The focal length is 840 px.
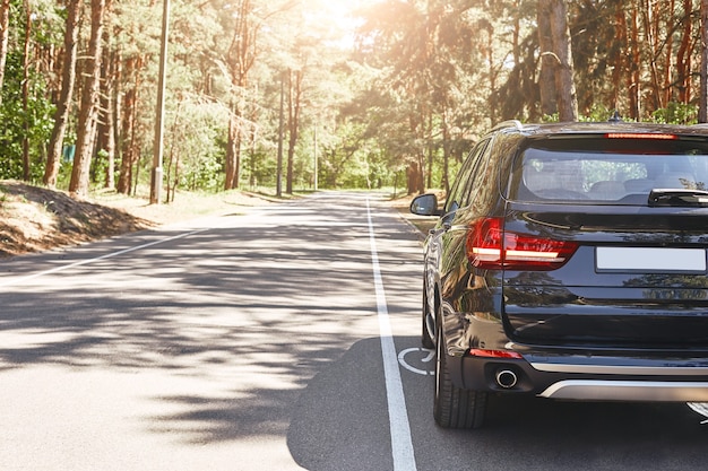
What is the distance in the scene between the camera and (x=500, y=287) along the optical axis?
14.3 feet

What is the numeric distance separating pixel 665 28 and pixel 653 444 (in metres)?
30.4

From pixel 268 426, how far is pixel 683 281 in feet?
8.23

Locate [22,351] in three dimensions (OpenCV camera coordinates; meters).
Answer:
(-2.76, 0.97, 6.98)

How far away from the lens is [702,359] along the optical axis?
4238 millimetres

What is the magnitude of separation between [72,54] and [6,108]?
5709mm

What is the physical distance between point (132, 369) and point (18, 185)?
51.5 feet

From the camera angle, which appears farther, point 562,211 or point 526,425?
point 526,425

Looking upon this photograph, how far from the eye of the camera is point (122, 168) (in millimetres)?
36906

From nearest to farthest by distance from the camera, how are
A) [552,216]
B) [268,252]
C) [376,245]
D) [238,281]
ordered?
1. [552,216]
2. [238,281]
3. [268,252]
4. [376,245]

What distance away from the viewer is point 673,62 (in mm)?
35781

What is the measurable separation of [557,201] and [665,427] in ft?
5.97

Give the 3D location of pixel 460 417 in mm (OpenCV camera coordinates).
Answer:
(632, 1076, 4965)

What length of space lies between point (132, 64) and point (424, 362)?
109 feet

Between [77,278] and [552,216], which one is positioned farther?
[77,278]

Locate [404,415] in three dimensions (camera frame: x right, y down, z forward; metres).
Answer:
(0.32, 1.15, 5.36)

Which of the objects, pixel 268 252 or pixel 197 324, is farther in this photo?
pixel 268 252

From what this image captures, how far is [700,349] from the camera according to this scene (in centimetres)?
427

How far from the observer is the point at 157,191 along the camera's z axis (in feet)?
99.4

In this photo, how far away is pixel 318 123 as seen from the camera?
248 feet

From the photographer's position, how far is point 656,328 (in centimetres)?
427

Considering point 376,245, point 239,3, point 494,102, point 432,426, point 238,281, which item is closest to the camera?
point 432,426

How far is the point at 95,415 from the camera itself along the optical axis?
5215mm
